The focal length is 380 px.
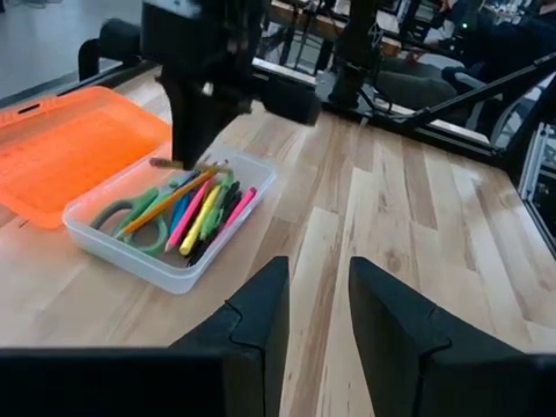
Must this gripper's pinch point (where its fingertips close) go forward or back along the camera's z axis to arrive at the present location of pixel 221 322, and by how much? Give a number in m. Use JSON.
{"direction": "back", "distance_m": 0.042}

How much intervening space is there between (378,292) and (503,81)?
0.75m

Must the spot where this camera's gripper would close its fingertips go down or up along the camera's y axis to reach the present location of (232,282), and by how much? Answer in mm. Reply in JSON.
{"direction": "down", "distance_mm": 49}

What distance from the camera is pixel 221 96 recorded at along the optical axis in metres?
0.31

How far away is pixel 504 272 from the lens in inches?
18.58

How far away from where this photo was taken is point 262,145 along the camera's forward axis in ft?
1.92

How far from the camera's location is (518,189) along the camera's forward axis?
687mm

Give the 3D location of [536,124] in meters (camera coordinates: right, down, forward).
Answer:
(0.491, -0.159, 0.692)

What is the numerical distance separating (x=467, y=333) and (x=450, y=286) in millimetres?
405

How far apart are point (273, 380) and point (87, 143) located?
0.46m

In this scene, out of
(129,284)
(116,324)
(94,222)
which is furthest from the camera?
(94,222)

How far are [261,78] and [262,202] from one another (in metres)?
0.18

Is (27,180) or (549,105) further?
(549,105)

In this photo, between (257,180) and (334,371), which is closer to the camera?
(334,371)

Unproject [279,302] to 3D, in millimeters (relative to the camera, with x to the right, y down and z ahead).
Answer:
(0, 20, 78)

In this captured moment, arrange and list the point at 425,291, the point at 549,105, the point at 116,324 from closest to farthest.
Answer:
the point at 116,324, the point at 425,291, the point at 549,105

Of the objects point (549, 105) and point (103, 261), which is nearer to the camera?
point (103, 261)

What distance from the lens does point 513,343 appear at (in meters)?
0.38

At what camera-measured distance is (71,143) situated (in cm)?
44.3

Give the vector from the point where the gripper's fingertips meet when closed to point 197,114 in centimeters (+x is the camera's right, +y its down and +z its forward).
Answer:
(-8.1, -9.9, 20.7)

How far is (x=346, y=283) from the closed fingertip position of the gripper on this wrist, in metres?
0.29

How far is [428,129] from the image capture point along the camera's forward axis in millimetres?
768

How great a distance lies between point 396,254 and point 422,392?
40.7 cm

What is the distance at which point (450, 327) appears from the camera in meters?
0.06

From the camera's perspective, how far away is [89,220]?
357 mm

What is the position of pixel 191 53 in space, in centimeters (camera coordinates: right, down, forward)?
(-5.9, -10.5, 25.7)

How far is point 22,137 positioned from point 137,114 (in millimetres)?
138
